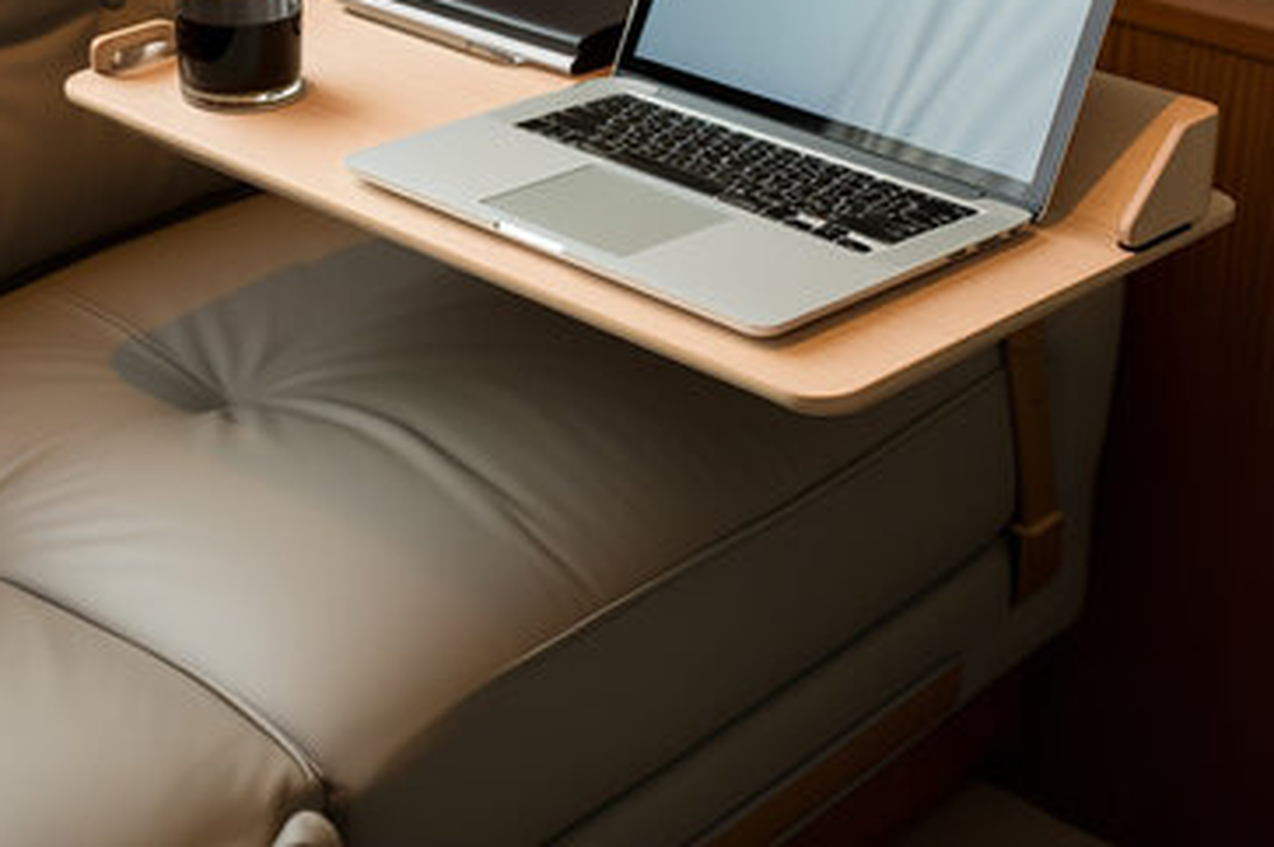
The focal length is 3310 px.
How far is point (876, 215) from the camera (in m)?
1.643
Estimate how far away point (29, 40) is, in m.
1.973
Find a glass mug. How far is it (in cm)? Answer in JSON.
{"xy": [239, 22], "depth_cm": 173.8}
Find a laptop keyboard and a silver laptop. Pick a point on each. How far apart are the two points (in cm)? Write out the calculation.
Laptop keyboard: at (750, 173), depth ~ 168.9 cm
Silver laptop: at (817, 54), depth ~ 174.4 cm
Difference across the image ~ 7.4 cm
Depth difference = 174.4 - 168.9 = 5.5 cm
Distance = sqrt(difference across the image**2 + depth difference**2) = sqrt(7.4**2 + 5.5**2) = 9.2 cm
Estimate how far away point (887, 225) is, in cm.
163.2
